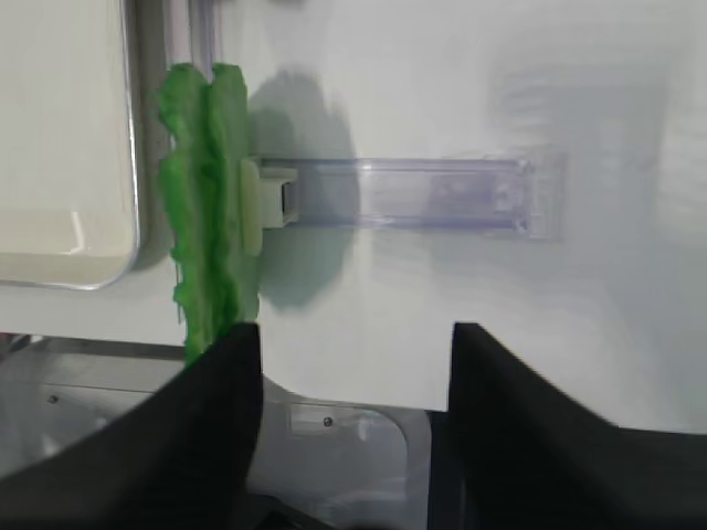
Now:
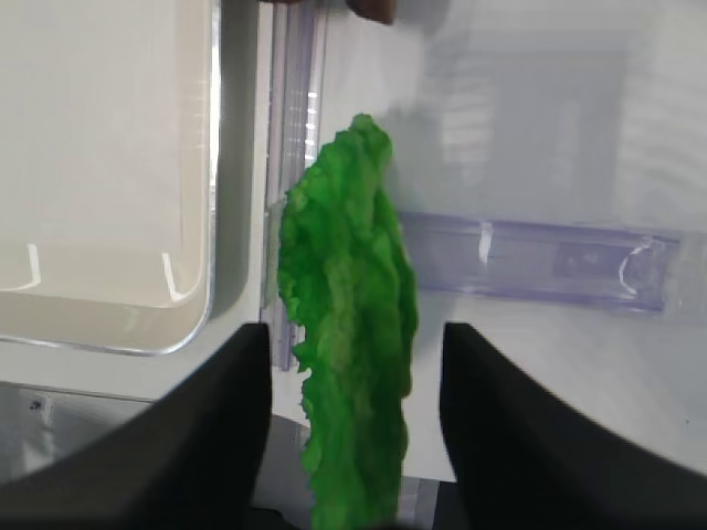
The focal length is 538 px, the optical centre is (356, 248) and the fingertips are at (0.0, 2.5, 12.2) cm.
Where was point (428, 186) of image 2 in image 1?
[316, 134]
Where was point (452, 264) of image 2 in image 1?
[344, 202]
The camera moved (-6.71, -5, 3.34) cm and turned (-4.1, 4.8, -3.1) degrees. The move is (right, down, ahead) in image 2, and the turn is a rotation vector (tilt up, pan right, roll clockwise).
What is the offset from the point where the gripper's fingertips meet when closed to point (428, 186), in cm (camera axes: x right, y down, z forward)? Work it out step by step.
In image 1: (316, 134)
Lens distortion: small
Without the rotation = (316, 134) rotated by (4.1, -4.8, 3.1) degrees = (277, 88)
Disparity in x = 277 - 428 = -151 px
Pixels from centre = 277 - 356 = -79 px
Depth = (focal length · move right - pixels from centre · move ahead) / disparity = (538 · (-6.71) - (-79) · 3.34) / (-151) = (-3609.98 - (-263.86)) / (-151) = -3346.12 / (-151) = 22.2 cm
Right of the camera = (x - centre x) · depth / focal length = (428 - 356) · 22.2 / 538 = 3.0 cm
Down from the camera = (y - centre y) · depth / focal length = (186 - 248) · 22.2 / 538 = -2.6 cm
From the fingertips = (right, down, depth) - fingertips = (3.0, -2.6, 22.2) - (0.0, 2.5, 12.2) = (3.0, -5.1, 10.0) cm
Between the fingers? no
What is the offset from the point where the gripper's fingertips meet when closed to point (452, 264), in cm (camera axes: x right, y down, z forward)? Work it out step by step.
In image 1: (344, 202)
Lens distortion: small
Without the rotation = (344, 202) rotated by (4.1, -4.8, 3.1) degrees = (302, 161)
Disparity in x = 302 - 452 = -150 px
Pixels from centre = 302 - 356 = -54 px
Depth = (focal length · move right - pixels from centre · move ahead) / disparity = (538 · (-6.71) - (-54) · 3.34) / (-150) = (-3609.98 - (-180.36)) / (-150) = -3429.62 / (-150) = 22.9 cm
Right of the camera = (x - centre x) · depth / focal length = (452 - 356) · 22.9 / 538 = 4.1 cm
Down from the camera = (y - centre y) · depth / focal length = (264 - 248) · 22.9 / 538 = 0.7 cm
From the fingertips = (right, down, depth) - fingertips = (4.1, 0.7, 22.9) - (0.0, 2.5, 12.2) = (4.1, -1.8, 10.7) cm
Between the fingers? no
